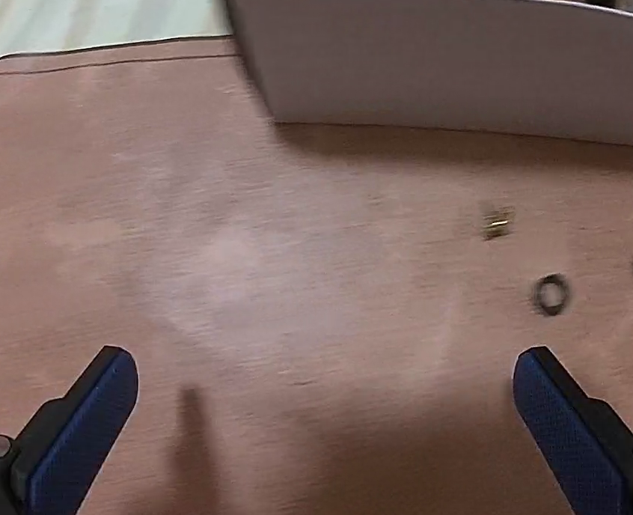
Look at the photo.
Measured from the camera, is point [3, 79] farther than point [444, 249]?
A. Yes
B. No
A. Yes
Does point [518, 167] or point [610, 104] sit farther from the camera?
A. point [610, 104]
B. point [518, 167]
B. point [518, 167]
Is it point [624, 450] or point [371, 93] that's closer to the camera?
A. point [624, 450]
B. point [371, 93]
A. point [624, 450]
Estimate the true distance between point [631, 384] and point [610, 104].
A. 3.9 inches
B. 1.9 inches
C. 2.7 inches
A. 3.9 inches
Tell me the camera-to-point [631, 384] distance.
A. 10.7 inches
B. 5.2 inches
B. 5.2 inches
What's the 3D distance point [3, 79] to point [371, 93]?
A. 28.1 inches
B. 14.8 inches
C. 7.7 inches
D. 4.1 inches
C. 7.7 inches
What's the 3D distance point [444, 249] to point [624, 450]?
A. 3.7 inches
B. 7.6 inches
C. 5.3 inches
A. 3.7 inches
